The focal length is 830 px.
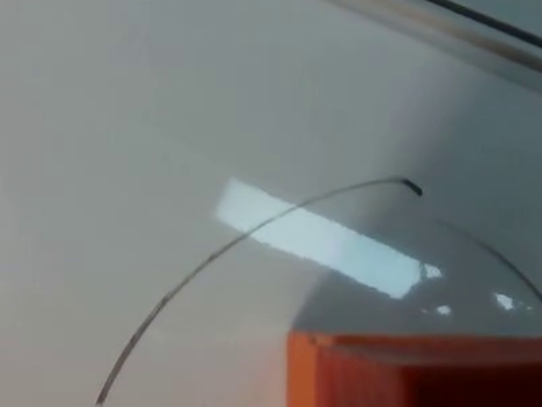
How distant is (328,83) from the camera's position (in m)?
0.21

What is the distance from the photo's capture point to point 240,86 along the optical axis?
206 millimetres

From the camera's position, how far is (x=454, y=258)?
0.21 m

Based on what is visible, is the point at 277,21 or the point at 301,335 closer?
the point at 301,335

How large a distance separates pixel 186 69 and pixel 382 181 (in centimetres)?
5.5

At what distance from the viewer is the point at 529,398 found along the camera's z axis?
10.4cm

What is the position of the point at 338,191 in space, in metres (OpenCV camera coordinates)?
(0.016, -0.003, 0.206)

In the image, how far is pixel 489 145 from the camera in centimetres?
21.1

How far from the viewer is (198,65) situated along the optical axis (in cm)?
20.5

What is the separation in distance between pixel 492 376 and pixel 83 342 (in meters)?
0.12

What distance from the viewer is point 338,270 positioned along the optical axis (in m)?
0.20

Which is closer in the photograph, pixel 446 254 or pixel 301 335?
pixel 301 335

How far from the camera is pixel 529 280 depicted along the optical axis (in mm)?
209

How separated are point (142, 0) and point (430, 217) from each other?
88mm

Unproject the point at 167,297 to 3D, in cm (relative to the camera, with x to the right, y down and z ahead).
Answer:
(-2.5, 2.3, 19.8)
